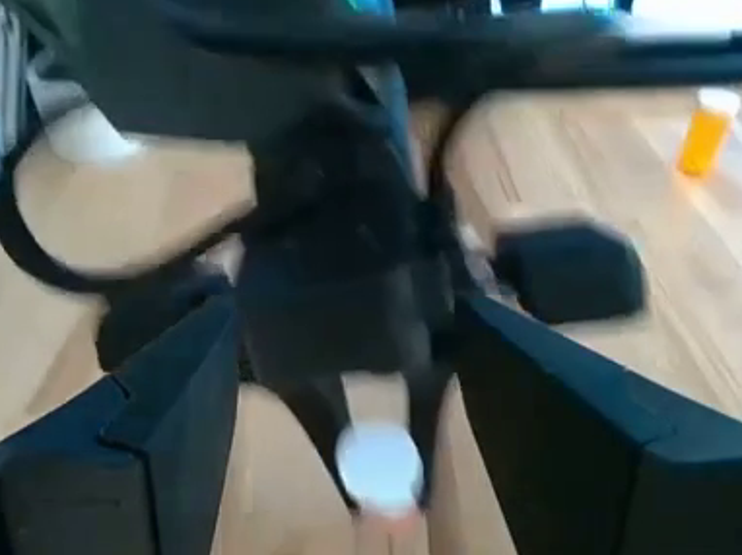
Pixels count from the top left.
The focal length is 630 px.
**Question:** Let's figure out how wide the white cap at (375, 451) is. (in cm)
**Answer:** 2.7 cm

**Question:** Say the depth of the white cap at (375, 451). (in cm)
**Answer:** 20.7 cm

